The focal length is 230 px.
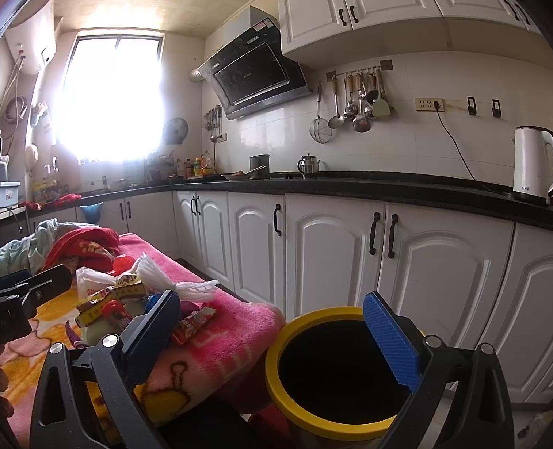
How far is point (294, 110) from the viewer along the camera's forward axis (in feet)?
4.597

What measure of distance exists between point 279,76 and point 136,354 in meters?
1.577

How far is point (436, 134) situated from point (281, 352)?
1.127 m

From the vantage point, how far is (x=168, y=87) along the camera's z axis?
1.963 metres

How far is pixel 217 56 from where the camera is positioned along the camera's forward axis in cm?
131.4

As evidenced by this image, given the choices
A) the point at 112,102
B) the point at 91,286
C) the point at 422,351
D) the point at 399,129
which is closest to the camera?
the point at 422,351

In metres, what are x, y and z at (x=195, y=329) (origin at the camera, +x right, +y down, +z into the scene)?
(-0.112, 0.146, 0.273)

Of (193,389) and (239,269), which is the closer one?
(193,389)

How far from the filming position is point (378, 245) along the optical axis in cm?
61.6

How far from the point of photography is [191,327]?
0.885 ft

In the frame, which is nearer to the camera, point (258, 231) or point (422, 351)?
point (422, 351)

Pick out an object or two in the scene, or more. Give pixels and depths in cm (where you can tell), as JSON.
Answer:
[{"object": "yellow-rimmed bin", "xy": [333, 372], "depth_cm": 40.1}, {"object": "white kettle", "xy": [534, 164]}]

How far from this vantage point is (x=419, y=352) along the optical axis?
0.060 m

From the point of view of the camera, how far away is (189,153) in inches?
87.65

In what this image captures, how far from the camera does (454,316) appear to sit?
0.451m

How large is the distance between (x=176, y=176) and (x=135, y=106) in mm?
953

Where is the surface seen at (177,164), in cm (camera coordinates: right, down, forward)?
(-103.7, -63.8, 213.9)

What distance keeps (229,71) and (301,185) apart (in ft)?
4.302
